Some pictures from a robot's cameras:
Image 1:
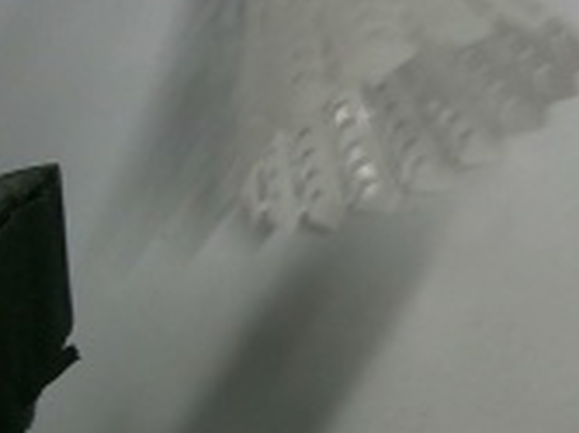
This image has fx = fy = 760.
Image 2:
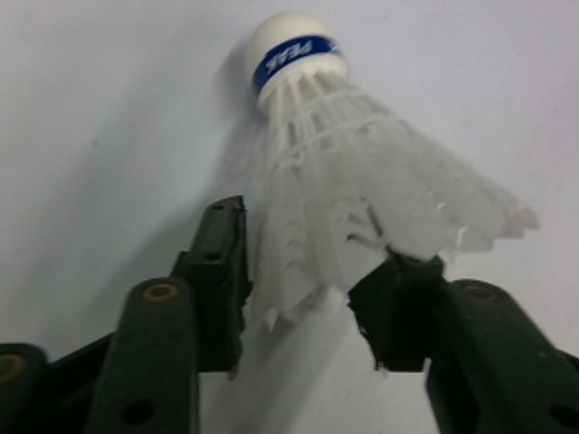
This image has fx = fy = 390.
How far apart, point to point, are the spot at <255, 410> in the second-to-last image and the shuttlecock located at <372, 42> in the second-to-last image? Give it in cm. 7.8 cm
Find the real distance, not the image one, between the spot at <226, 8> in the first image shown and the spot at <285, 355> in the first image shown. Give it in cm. 7.3 cm
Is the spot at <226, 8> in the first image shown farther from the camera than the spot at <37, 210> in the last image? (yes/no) yes
